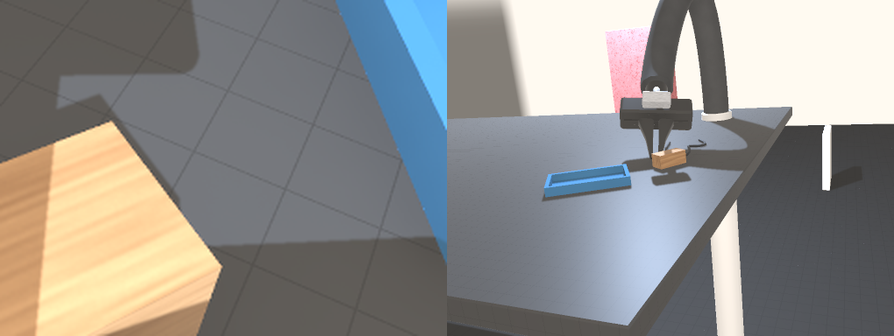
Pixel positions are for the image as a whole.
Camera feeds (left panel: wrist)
Depth to point (113,223), please. Roughly is fine.
Answer: 4 inches
Identify the one closer to the camera: point (189,190) or point (162,12).
Answer: point (189,190)
How far is point (296,17) from where the picture was taken? Roughly is fine.
Answer: 7 inches
How far back from the lens is point (349,197)? Roughly is fine.
Answer: 6 inches
Any idea how far point (349,197) is from point (296,17)? Roughly is fine.
Answer: 2 inches
Would point (368,143) be more than 3 inches from the camera in this shot? Write 1 for yes and 0 for no.
Answer: 1
